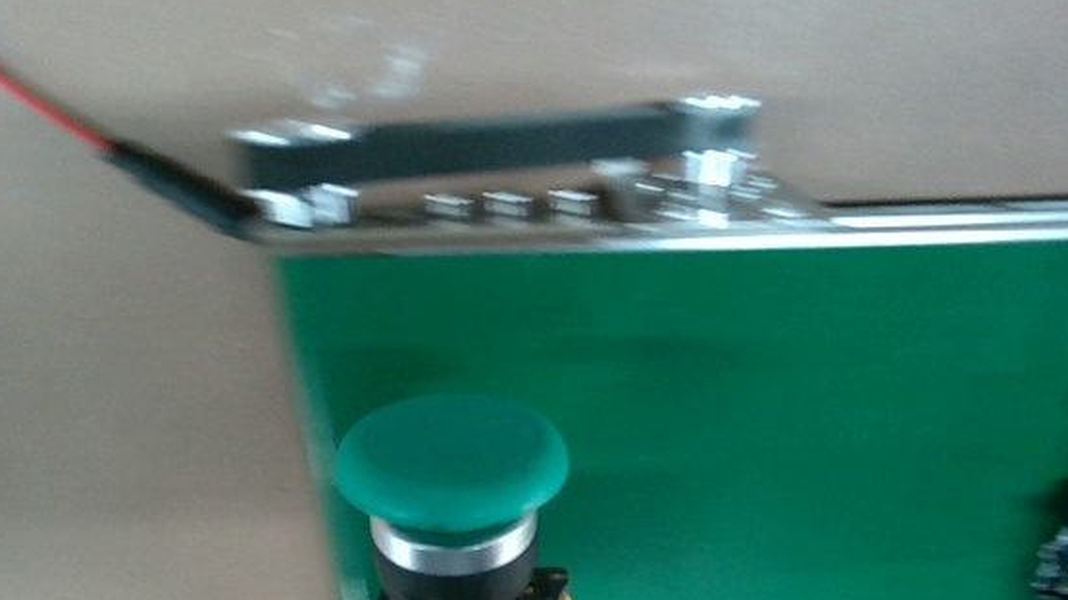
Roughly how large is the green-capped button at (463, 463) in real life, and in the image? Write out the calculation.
Real span: about 4.1 cm
Edges: (337, 463), (566, 463)
Span in pixels = 566 - 337 = 229 px
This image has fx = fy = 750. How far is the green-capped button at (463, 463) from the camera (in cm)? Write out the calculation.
Distance from the camera = focal length * real span / span in pixels = 750 * 4.1 / 229 = 13.4 cm
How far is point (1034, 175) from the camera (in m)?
0.224
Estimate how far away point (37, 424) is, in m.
0.276
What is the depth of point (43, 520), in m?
0.297
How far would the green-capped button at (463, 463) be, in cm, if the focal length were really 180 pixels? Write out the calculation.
Distance from the camera = focal length * real span / span in pixels = 180 * 4.1 / 229 = 3.2 cm
